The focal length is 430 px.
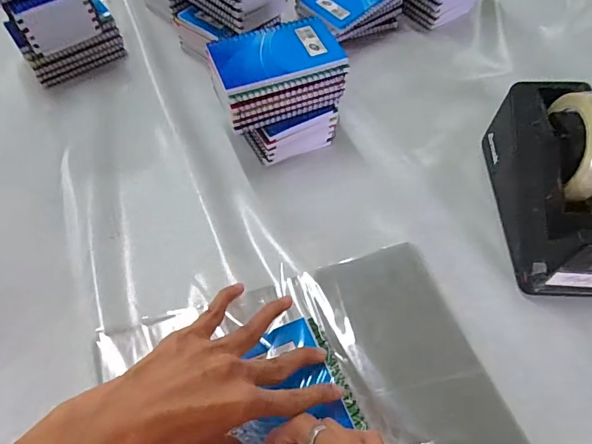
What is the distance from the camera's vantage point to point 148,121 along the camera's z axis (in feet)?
1.807

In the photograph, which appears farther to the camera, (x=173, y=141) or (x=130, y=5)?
(x=130, y=5)

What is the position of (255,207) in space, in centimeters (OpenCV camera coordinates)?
(-4.7, -1.6, 48.0)

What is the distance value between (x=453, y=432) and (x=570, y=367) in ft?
0.426

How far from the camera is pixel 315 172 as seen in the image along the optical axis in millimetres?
517

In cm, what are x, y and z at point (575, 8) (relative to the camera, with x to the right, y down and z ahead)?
(42.2, -32.4, 69.3)

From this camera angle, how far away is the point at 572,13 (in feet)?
2.268

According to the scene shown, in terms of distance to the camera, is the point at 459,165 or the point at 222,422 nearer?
the point at 222,422

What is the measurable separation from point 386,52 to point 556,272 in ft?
1.281

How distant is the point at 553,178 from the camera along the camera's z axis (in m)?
0.410

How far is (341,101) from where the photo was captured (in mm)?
578

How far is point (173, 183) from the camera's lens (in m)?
0.484

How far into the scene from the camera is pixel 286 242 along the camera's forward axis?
461 mm

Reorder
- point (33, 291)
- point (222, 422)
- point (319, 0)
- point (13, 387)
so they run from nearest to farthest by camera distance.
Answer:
point (222, 422) → point (13, 387) → point (33, 291) → point (319, 0)

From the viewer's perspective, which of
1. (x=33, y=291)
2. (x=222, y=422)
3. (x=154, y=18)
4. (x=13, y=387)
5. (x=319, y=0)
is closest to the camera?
(x=222, y=422)

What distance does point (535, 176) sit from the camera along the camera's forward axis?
16.52 inches

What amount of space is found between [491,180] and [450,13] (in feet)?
0.985

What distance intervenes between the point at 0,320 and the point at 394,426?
1.259 ft

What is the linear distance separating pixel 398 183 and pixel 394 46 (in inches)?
10.12

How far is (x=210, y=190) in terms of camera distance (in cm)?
48.8

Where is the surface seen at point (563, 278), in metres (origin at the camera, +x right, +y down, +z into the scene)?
(0.236, 0.050, 0.398)

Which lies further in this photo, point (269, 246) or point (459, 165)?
point (459, 165)

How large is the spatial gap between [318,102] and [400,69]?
0.683ft
